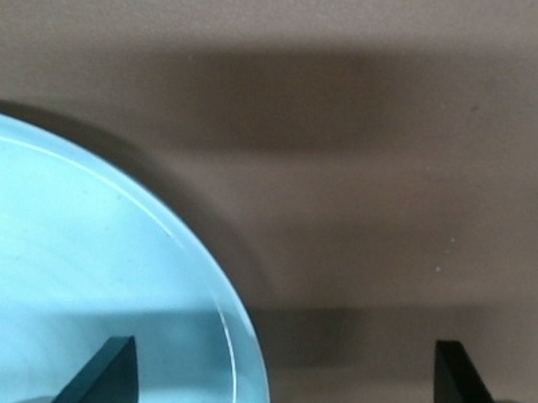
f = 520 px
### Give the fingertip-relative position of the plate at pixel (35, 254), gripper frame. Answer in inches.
left: 3.0 inches; up: 1.3 inches; back: 0.2 inches

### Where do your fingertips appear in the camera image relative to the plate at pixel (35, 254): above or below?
below

